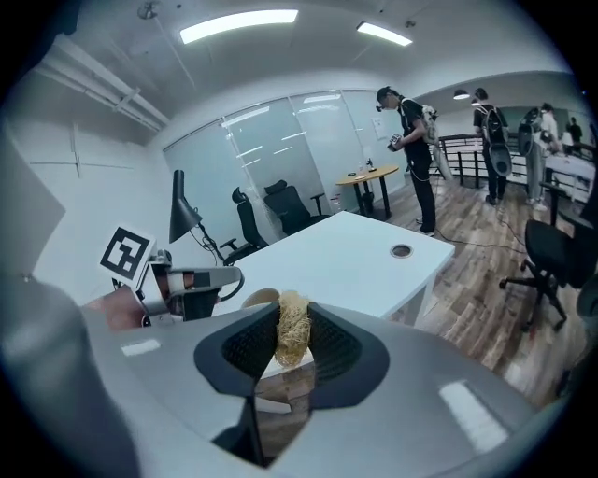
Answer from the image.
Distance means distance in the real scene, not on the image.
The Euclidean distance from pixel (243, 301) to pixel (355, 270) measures 0.37 m.
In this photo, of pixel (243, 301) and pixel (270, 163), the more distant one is pixel (270, 163).
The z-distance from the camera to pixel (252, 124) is 1.74 m.
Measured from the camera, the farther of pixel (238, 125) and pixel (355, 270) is pixel (238, 125).
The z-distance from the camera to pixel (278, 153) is 1.98 m.
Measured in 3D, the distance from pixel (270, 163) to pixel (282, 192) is 0.54 m.
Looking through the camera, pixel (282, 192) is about 1.92 m away.
